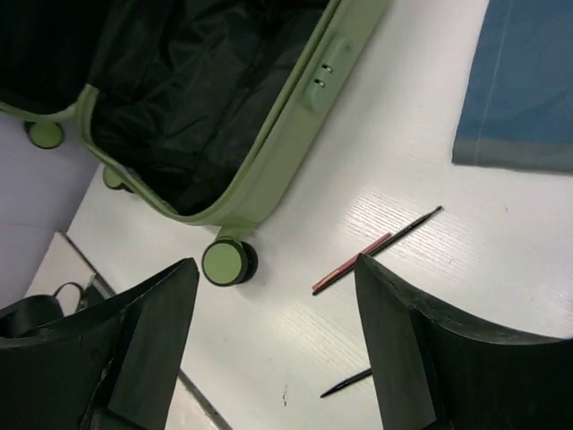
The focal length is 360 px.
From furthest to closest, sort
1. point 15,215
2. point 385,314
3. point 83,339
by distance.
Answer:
point 15,215, point 385,314, point 83,339

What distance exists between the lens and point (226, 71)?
1.704 ft

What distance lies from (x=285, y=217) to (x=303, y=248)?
48mm

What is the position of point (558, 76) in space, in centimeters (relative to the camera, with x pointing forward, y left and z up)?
(30.3, -23.4, 12.2)

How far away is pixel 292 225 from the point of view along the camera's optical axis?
1.398 feet

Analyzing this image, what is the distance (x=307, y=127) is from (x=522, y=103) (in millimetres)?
200

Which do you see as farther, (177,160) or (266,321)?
(177,160)

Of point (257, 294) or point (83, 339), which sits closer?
point (83, 339)

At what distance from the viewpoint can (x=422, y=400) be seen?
7.5 cm

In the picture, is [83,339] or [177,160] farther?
[177,160]

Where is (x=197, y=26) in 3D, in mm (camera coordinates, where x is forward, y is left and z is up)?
(566, 147, 308)

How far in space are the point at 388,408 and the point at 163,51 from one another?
62.6 cm

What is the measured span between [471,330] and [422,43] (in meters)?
0.400

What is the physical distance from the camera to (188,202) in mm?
415

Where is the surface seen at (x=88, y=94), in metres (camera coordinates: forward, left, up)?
(0.554, 0.317, 0.195)

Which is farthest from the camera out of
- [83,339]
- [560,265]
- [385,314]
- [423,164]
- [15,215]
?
[15,215]

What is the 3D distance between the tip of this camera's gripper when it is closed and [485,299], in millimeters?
239

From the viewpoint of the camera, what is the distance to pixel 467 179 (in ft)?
1.092

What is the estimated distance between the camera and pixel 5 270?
0.685 m

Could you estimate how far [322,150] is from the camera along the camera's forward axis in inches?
16.80

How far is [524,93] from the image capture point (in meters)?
0.315

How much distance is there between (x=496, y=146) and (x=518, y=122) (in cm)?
2.7

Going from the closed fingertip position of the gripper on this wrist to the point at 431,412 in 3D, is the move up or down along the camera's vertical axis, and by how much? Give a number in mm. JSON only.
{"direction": "down", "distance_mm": 20}

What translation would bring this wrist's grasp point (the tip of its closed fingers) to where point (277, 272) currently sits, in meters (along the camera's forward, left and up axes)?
(0.273, 0.008, -0.046)

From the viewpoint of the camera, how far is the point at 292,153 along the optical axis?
38.1 cm

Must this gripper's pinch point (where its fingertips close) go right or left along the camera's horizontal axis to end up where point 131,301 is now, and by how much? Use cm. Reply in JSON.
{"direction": "left", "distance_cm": 3.7}

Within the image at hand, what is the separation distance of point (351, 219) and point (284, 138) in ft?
0.371
